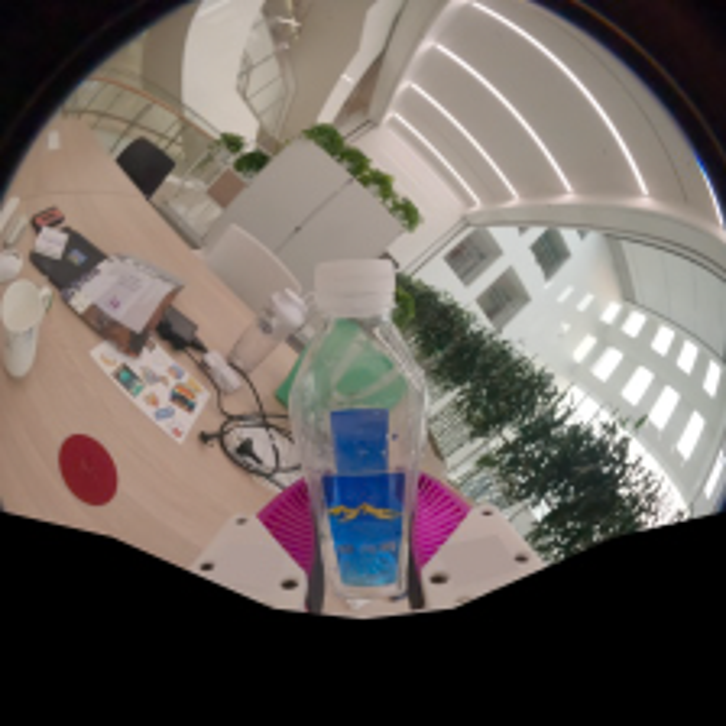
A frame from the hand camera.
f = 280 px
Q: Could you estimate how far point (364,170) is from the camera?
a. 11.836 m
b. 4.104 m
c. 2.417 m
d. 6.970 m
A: c
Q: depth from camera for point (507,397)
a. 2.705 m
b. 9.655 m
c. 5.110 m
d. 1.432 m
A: a
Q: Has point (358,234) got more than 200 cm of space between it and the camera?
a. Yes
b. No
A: a
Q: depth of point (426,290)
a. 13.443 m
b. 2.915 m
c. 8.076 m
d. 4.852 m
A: d
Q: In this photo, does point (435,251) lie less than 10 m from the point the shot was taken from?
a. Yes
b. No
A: a
